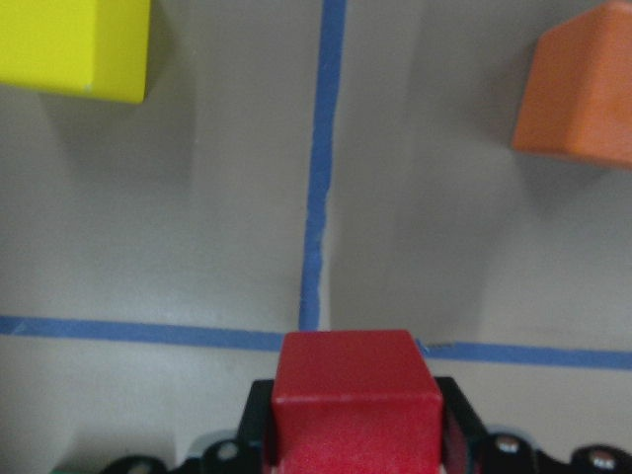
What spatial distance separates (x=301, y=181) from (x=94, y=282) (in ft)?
0.35

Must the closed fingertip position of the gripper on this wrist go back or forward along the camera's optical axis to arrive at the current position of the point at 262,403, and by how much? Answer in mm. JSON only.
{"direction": "back", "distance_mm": 23}

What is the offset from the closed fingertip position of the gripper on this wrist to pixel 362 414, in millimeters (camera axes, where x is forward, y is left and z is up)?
(-30, -1, 8)

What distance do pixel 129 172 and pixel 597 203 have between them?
0.21 meters

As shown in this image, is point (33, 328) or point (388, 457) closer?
point (388, 457)

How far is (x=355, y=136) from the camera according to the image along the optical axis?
7.86 inches

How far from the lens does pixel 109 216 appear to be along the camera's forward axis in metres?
0.21

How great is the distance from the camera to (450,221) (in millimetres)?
207

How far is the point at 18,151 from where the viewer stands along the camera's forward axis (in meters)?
0.20

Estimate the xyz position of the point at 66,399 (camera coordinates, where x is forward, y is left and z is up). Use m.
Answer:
(0.224, 0.123, -0.079)

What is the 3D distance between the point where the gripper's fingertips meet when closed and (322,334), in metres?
0.03

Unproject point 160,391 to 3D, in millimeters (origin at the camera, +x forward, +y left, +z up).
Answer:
(223, 76, -75)

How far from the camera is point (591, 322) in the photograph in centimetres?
21.7

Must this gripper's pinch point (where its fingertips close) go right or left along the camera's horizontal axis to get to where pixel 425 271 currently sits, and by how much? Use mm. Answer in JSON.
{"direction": "right", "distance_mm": 38}

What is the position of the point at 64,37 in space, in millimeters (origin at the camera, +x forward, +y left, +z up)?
(149, 82, 66)

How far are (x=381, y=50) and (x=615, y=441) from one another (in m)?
0.22

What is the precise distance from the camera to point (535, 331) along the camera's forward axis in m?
0.22

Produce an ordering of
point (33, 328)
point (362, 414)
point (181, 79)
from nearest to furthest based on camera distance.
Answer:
point (362, 414)
point (181, 79)
point (33, 328)

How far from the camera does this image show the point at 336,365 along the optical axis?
0.485 ft

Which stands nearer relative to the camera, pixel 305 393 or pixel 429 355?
pixel 305 393

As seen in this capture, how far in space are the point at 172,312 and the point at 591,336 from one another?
0.20 meters

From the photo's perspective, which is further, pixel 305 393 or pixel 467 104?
pixel 467 104

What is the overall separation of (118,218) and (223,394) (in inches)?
3.83

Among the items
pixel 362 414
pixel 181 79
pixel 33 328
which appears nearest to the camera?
pixel 362 414

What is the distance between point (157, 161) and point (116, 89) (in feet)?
0.13

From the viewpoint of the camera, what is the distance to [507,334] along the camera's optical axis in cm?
21.8

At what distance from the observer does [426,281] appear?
0.21m
